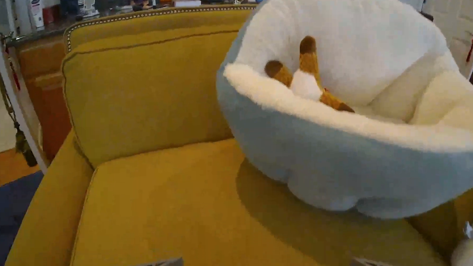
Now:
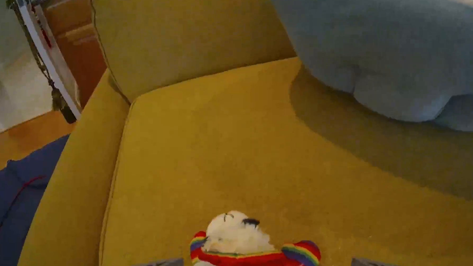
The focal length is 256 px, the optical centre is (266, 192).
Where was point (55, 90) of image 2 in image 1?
[19, 132]
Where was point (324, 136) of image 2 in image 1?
[260, 222]
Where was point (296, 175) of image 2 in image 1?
[234, 259]
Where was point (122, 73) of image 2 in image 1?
[87, 141]
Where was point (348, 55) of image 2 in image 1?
[278, 162]
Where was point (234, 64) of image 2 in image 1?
[192, 140]
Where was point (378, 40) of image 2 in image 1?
[297, 159]
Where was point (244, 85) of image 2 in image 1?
[199, 166]
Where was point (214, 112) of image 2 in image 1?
[169, 192]
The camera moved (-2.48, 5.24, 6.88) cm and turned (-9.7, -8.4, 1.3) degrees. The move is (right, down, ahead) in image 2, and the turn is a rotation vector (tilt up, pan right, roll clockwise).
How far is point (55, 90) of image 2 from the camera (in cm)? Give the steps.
Match in image 1: (19, 132)
Lens distortion: too large to triangulate
Depth ≈ 120.5 cm
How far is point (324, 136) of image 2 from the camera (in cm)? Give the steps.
Match in image 1: (260, 222)
Lens distortion: small
Without the rotation = (260, 222) rotated by (9.7, 8.4, -1.3) degrees = (298, 178)
Parallax in y = 178 − 136 = 42 px
Pixels from centre = 178 − 192 = -14 px
Depth = (focal length × move down − pixels from centre × move ahead) / parallax = (256 × 5.24 − (-14) × 6.88) / 42 = (1341.44 − (-96.32)) / 42 = 1437.76 / 42 = 34.2 cm
